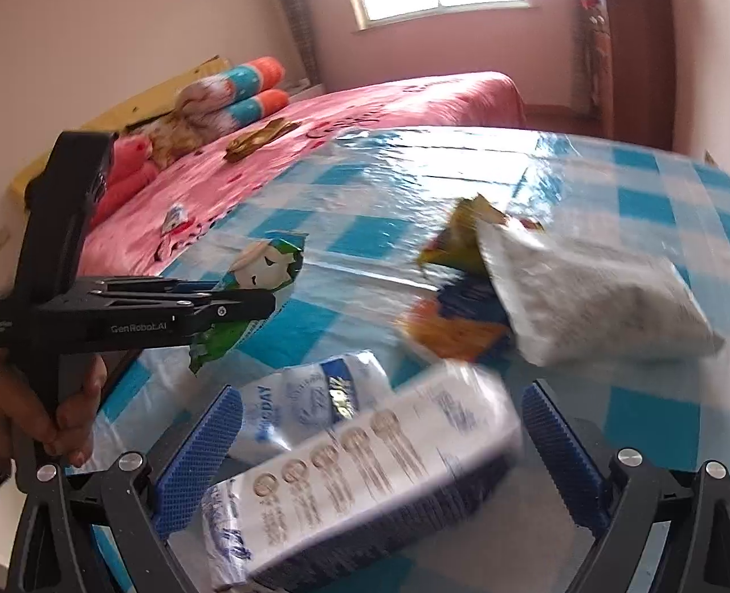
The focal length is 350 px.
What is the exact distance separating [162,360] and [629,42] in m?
1.713

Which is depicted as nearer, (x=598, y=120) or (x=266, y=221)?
(x=266, y=221)

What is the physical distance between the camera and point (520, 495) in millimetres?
122

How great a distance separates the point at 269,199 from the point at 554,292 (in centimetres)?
35.8

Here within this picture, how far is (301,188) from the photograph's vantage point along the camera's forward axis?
1.345 feet

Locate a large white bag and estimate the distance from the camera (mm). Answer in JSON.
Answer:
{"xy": [594, 299], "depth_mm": 127}

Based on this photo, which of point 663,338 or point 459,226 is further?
point 459,226

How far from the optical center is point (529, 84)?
6.666 feet

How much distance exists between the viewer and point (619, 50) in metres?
0.871

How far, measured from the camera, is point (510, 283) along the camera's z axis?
156mm

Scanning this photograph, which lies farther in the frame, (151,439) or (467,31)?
(467,31)

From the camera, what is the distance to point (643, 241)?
0.666ft

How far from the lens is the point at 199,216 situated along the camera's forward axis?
81.7cm

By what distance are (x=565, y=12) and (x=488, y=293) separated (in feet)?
8.649

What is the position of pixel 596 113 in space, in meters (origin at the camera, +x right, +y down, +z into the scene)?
(1.595, -1.280, 1.806)

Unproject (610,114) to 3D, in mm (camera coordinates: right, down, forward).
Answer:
(1124, -844, 1170)

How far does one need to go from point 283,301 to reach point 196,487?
0.480 ft

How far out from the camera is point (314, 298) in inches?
9.92
